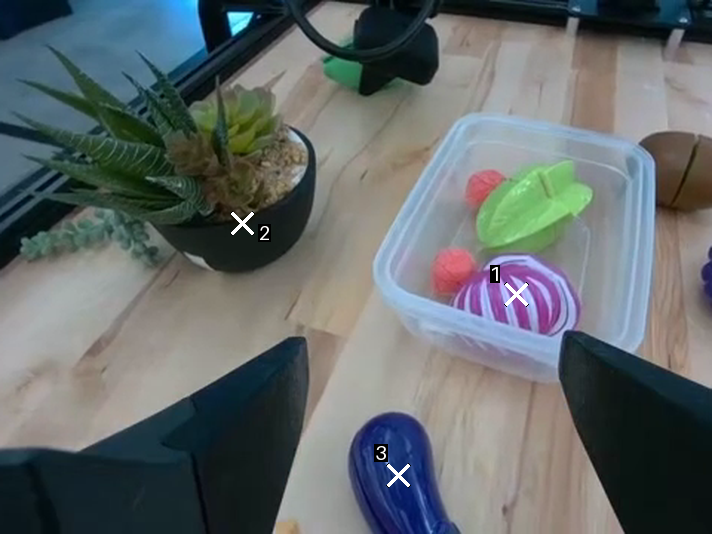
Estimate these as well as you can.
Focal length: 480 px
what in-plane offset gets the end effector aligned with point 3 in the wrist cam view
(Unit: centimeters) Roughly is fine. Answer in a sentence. Go 1 cm to the left and 8 cm down.
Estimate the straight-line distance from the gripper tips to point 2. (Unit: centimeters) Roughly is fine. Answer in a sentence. I'd put it at 17 cm.
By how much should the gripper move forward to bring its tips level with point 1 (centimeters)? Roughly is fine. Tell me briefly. Point 1: 11 cm.
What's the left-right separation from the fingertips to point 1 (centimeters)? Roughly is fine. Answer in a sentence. I'd say 5 cm to the right.
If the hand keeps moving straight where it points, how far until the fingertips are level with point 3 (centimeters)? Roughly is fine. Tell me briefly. Roughly 5 cm ahead of the tips.
